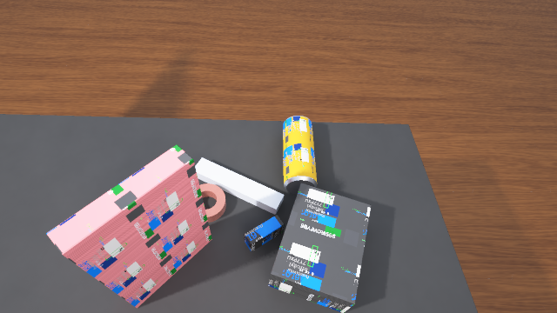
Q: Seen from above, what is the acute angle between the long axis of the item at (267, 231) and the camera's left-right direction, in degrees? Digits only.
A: 34
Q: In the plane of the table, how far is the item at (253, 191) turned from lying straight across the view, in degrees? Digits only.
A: 25
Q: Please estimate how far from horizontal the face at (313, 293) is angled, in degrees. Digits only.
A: 89
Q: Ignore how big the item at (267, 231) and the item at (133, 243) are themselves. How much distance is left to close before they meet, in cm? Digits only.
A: 4.7
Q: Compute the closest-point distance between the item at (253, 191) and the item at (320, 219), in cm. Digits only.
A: 2.0
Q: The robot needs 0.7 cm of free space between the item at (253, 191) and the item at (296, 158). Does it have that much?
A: Yes.
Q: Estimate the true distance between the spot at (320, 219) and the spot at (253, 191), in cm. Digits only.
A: 12.0
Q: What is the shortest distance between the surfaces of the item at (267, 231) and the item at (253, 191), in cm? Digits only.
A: 1.3
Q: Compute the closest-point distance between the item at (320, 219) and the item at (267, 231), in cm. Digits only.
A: 0.4
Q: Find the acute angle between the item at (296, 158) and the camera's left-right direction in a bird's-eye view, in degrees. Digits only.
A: 90
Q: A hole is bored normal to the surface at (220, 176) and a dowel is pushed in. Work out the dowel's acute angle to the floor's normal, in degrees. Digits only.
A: 0
